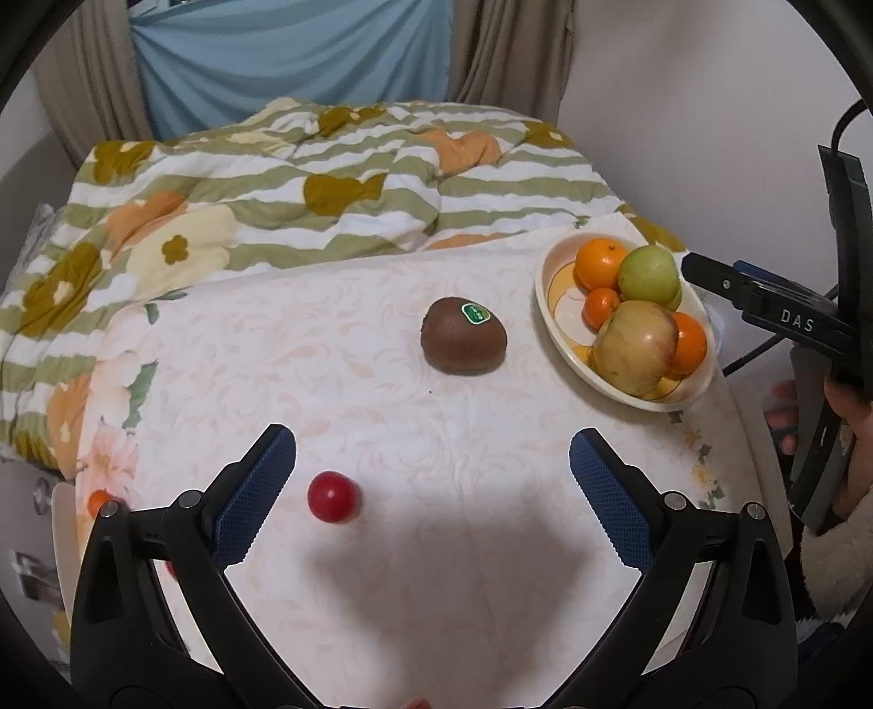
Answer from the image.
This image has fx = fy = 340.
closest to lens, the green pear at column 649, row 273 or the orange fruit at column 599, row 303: The green pear
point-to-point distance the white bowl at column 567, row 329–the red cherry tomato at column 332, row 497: 22.4 centimetres
